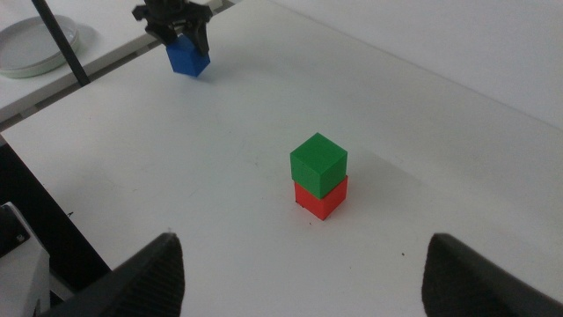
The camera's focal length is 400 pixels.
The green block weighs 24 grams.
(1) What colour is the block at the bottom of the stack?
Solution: The bottom block is red.
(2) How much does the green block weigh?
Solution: The green block weighs 24 grams.
(3) Is pixel [404, 223] at less than 970 mm from the camera?
Solution: Yes
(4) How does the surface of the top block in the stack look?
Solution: Plain and unmarked
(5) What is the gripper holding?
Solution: The gripper isn't holding anything.
